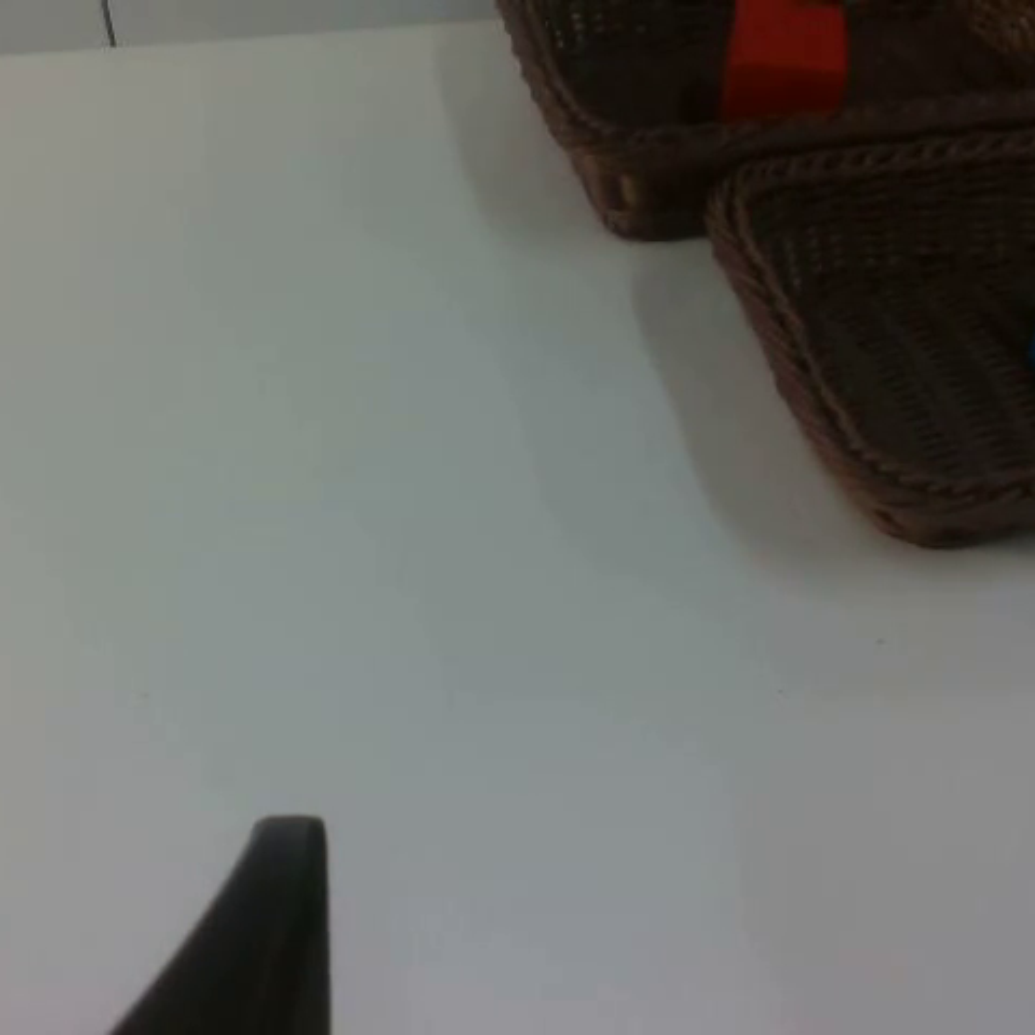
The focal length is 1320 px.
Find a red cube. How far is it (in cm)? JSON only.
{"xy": [788, 54], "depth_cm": 58.7}
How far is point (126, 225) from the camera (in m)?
0.641
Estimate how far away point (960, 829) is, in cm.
42.5
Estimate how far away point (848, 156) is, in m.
0.550
